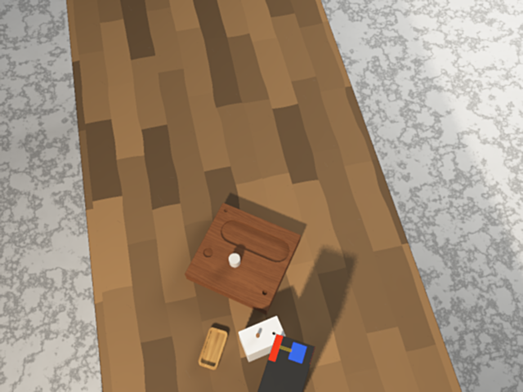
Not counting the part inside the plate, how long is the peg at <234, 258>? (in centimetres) 2.0 centimeters
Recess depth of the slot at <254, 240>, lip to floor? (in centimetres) 0.5 centimeters
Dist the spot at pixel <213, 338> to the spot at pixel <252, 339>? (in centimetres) 10.1 centimeters
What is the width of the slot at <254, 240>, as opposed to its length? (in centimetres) 4.8 centimeters
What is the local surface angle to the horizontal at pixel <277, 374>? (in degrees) 0°
